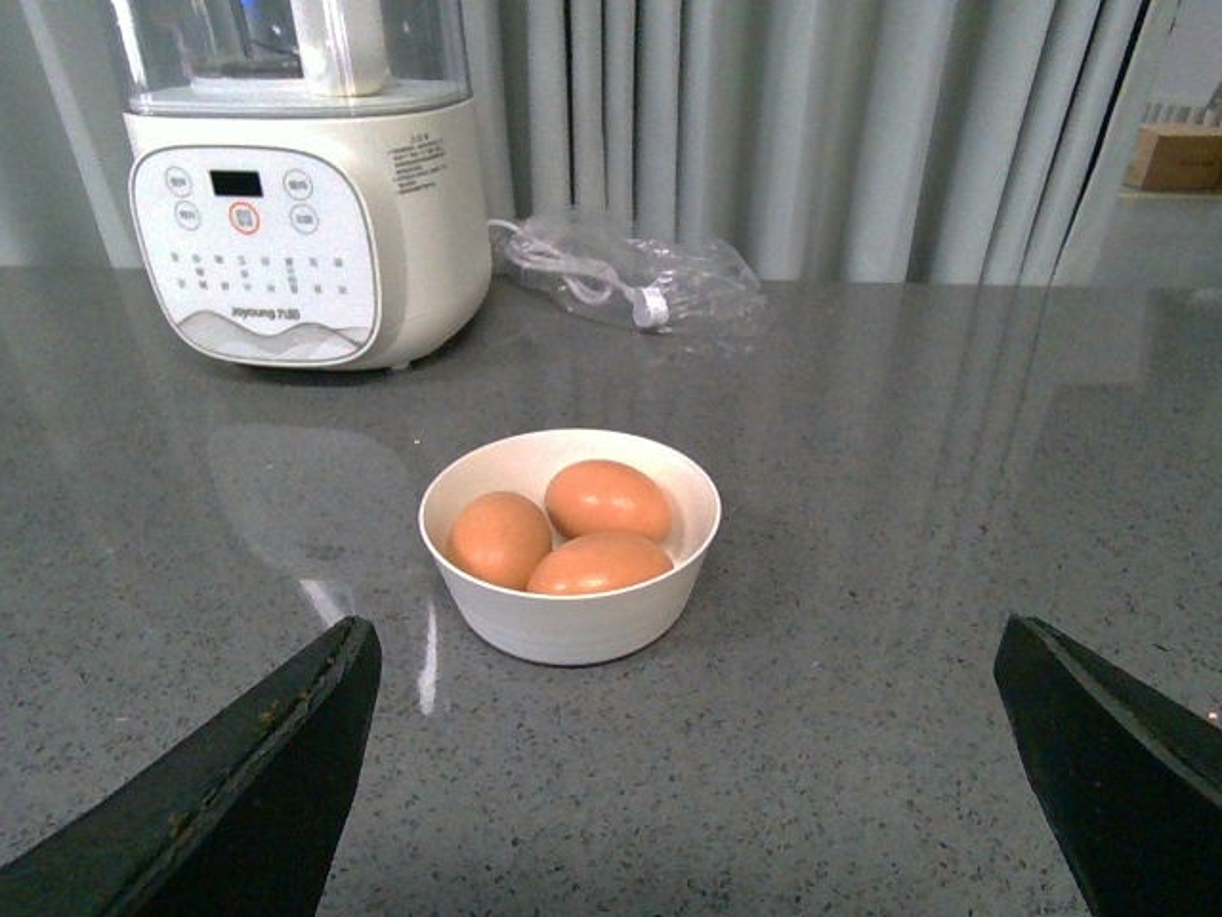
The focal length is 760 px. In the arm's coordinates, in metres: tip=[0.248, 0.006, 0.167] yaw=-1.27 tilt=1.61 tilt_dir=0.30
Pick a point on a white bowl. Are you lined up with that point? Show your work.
White bowl: pixel (575, 619)
Spot straight below the gripper: below the image
Gap right in the image ≈ -0.022 m
Gap up in the image ≈ 0.130 m
Image right, in the arm's axes = (cos(yaw), sin(yaw)) = (cos(-1.27), sin(-1.27)) = (0.296, -0.955)
Image up, in the arm's axes = (-sin(yaw), cos(yaw)) = (0.955, 0.296)
Move = gap right × image right + gap up × image up = -0.022 × (0.296, -0.955) + 0.130 × (0.955, 0.296) = (0.118, 0.059) m
Target = tip + move = (0.248, 0.006) + (0.118, 0.059) = (0.366, 0.065) m
Distance to move = √(0.118² + 0.059²) = 0.132 m
Lined up (within 0.02 m)? 0.132 ≥ 0.02, so no
